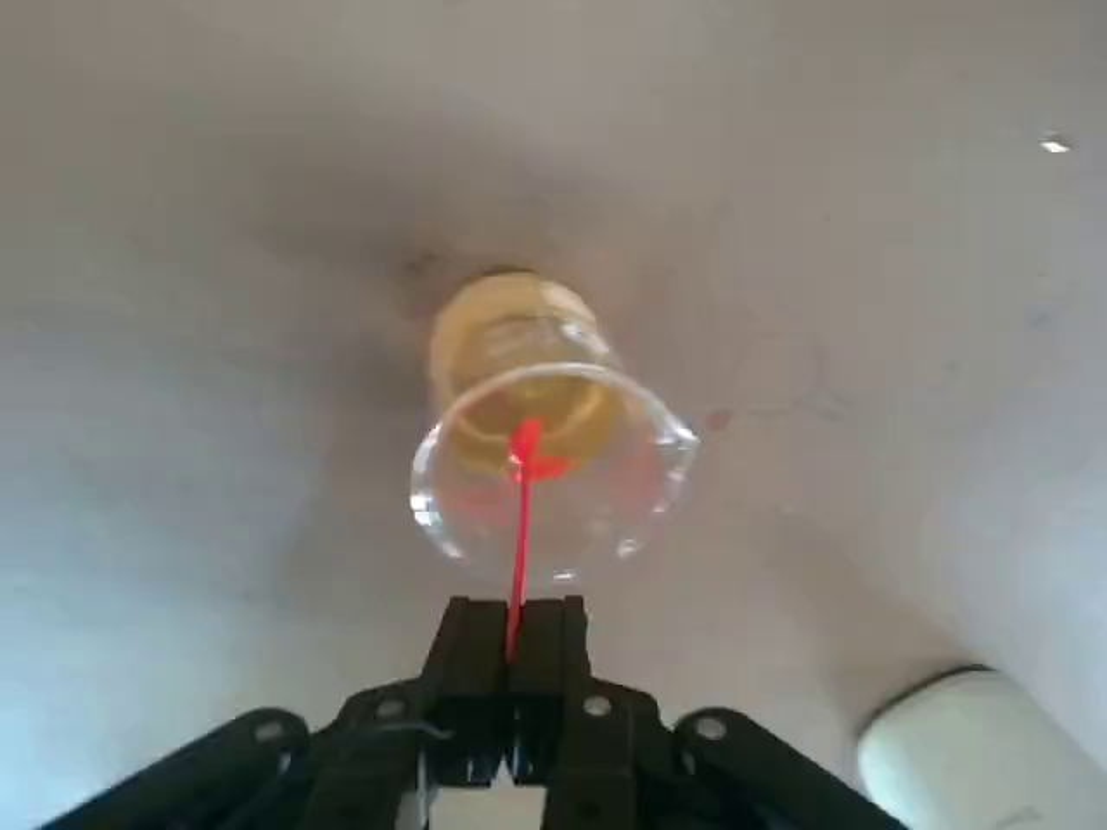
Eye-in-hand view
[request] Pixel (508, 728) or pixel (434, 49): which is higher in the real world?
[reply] Pixel (508, 728)
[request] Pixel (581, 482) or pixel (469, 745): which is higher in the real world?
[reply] Pixel (469, 745)
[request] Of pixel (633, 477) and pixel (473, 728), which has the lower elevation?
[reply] Pixel (633, 477)
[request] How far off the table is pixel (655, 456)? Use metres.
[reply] 0.081 metres
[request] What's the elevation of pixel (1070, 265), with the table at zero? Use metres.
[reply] 0.000 metres
